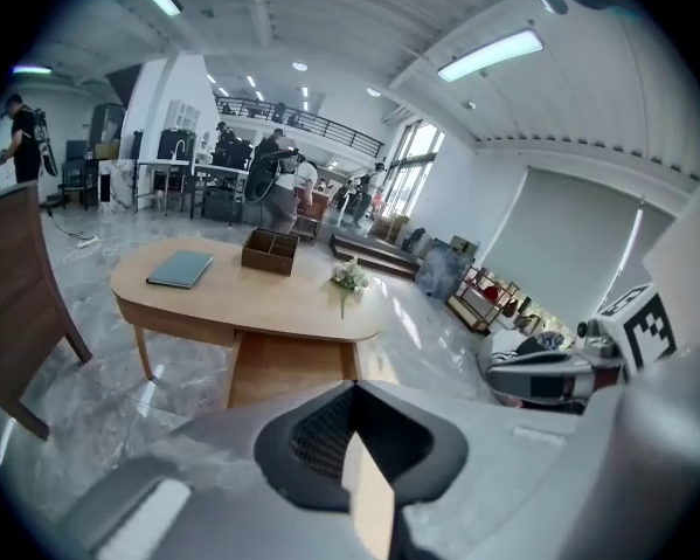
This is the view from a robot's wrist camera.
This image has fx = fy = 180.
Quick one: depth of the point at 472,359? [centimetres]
137.8
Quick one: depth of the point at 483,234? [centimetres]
239.1
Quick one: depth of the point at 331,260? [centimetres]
231.8
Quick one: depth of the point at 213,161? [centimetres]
212.3
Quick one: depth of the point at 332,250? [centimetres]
267.8
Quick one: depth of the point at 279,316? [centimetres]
43.4
